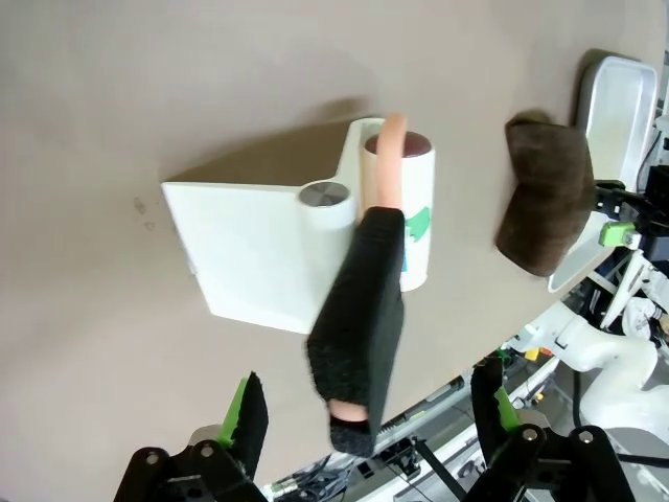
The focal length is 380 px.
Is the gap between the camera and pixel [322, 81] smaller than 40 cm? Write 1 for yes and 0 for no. 1
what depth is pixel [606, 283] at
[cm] 164.1 cm
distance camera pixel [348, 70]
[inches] 8.5 in
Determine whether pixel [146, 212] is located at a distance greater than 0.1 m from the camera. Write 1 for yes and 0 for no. 1
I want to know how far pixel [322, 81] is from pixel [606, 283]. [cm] 204.3 cm
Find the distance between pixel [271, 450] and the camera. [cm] 39.9 cm
